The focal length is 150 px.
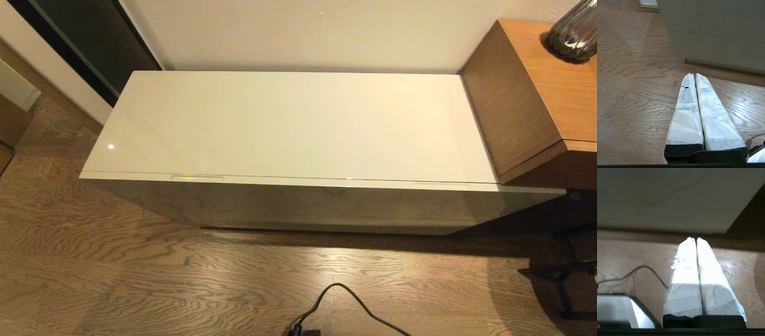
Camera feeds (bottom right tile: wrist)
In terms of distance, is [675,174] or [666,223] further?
[666,223]

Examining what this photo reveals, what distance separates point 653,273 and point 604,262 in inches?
11.67

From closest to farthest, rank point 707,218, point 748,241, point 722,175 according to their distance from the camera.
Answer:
point 722,175, point 707,218, point 748,241

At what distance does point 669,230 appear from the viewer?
85.3 cm

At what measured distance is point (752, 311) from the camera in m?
0.803

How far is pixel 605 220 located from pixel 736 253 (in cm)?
75.1

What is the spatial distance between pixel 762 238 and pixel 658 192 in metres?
0.708

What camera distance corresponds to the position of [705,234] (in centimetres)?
90.2

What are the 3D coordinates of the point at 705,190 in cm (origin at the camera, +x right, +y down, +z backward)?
(7.7, -19.4, -47.1)

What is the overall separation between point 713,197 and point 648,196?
8.87 inches

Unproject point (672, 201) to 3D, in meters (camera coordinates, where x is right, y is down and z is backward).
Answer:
(-0.032, -0.186, -0.545)

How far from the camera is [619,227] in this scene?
0.896 meters

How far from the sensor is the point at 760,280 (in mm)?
843

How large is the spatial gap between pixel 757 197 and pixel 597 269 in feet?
3.610

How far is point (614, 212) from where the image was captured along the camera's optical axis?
66.9cm

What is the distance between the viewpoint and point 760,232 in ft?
2.992

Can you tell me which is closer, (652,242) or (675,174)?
(675,174)

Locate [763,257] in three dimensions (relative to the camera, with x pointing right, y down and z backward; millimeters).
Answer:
(485, 34, -874)

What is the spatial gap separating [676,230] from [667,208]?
250 millimetres

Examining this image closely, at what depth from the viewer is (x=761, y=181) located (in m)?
0.410

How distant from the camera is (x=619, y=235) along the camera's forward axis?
0.917 meters

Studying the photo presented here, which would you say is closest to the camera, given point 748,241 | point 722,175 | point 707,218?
point 722,175

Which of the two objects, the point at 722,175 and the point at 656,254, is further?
the point at 656,254
